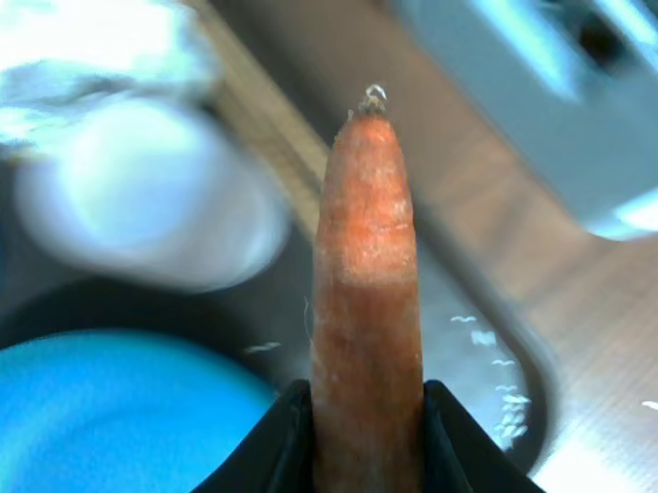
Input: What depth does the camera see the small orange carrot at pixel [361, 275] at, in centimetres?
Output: Approximately 8.6 centimetres
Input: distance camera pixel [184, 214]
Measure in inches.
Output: Approximately 9.2 inches
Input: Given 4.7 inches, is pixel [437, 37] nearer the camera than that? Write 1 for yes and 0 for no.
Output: 0
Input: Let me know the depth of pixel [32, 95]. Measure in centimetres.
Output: Approximately 20.0 centimetres
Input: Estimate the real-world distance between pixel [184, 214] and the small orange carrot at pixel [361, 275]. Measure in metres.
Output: Approximately 0.169 metres
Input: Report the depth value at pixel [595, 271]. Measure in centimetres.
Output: Approximately 22.7 centimetres
